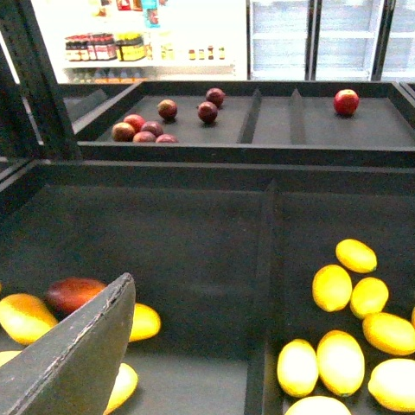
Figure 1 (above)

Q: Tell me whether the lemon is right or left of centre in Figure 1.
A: Right
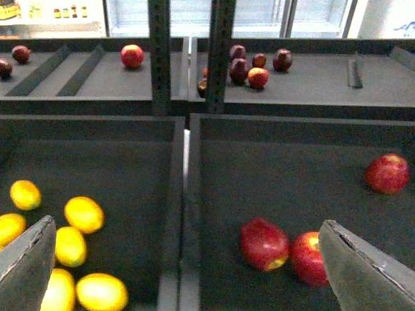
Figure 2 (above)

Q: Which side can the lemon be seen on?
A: Left
